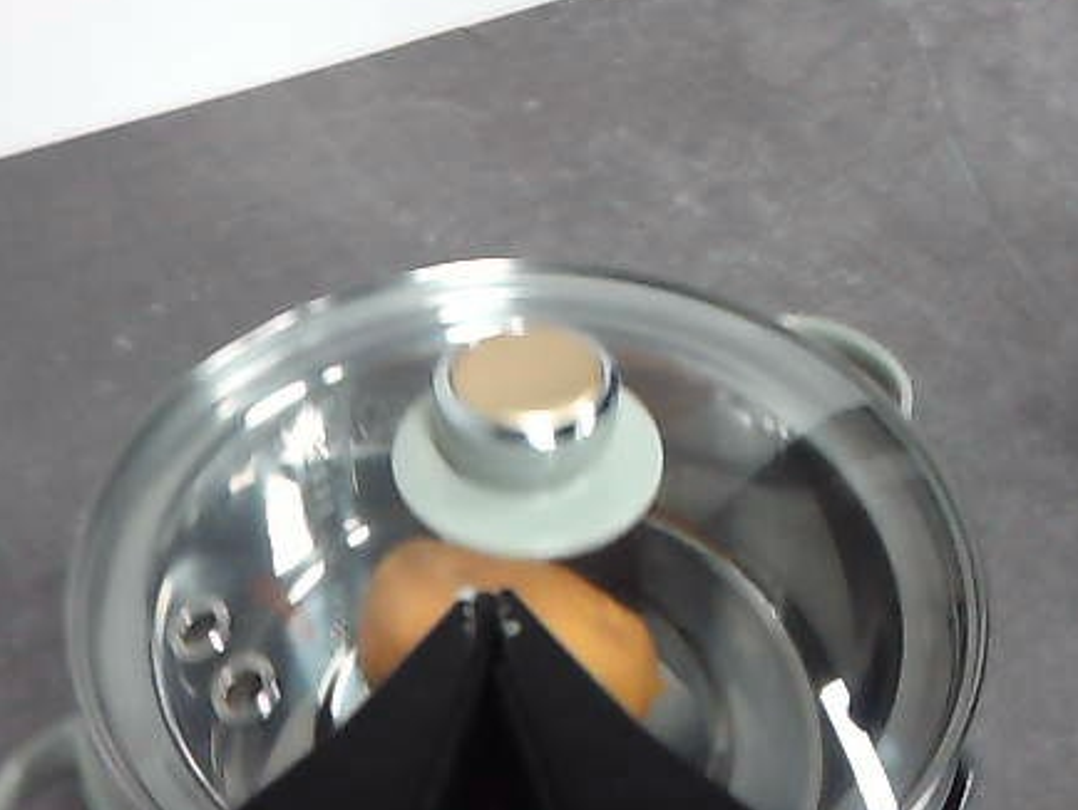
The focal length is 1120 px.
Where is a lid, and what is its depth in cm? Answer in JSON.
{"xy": [637, 431], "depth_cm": 28.7}
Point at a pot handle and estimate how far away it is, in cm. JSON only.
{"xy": [48, 759], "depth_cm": 28.4}
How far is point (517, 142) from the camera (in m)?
0.728
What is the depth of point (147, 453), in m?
0.338
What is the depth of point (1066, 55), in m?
0.793
